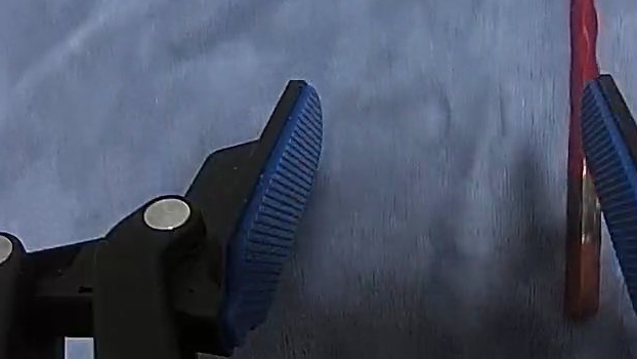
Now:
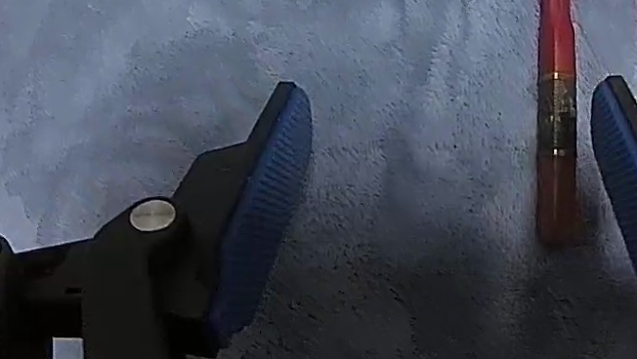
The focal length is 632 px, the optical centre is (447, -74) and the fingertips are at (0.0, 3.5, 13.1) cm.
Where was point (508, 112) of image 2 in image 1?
[541, 203]
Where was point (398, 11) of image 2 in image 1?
[444, 113]
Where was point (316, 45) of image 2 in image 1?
[370, 143]
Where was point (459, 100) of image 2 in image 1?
[498, 192]
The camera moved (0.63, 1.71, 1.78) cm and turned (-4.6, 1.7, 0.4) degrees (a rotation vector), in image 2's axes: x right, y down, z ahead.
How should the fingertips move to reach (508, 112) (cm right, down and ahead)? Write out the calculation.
Same point in image 1: (541, 203)
Lens distortion: too large to triangulate
Depth ≈ 14.5 cm
Right of the camera ≈ 1.5 cm
Down from the camera ≈ 4.4 cm
From the fingertips = (right, down, depth) - fingertips = (1.5, 4.4, 14.5) - (0.0, 3.5, 13.1) = (1.5, 0.9, 1.4) cm
Would closing now pinch that exact spot? maybe
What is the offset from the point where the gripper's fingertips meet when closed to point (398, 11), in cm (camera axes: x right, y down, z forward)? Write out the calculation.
Same point in image 1: (444, 113)
Lens distortion: too large to triangulate
Depth ≈ 15.5 cm
Right of the camera = (x - centre x) × depth / focal length = (398 - 447) × 15.5 / 632 = -1.2 cm
Down from the camera = (y - centre y) × depth / focal length = (11 - (-74)) × 15.5 / 632 = 2.1 cm
From the fingertips = (right, down, depth) - fingertips = (-1.2, 2.1, 15.5) - (0.0, 3.5, 13.1) = (-1.2, -1.4, 2.4) cm
Would closing now pinch that exact spot? no
